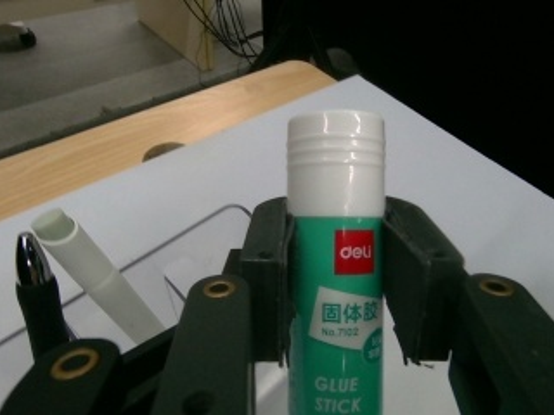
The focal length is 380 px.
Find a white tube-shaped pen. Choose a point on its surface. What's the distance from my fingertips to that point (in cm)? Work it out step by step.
Where the fingertips would meet: pixel (326, 232), depth ≈ 11.4 cm
White tube-shaped pen: pixel (90, 270), depth ≈ 13.1 cm
Forward = object depth - fingertip depth = 13.1 - 11.4 = 1.7 cm
Right of the fingertips ≈ -8.1 cm
Down from the fingertips ≈ 1.5 cm
Straight-line distance = sqrt(forward^2 + right^2 + down^2) = sqrt(1.7^2 + (-8.1)^2 + 1.5^2) = 8.4 cm
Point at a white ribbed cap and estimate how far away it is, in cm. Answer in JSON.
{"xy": [336, 166], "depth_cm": 8.5}
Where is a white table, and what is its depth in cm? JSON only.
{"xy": [535, 215], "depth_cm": 33.8}
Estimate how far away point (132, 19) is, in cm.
180.3
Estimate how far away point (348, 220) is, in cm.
8.3
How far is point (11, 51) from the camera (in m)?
1.528
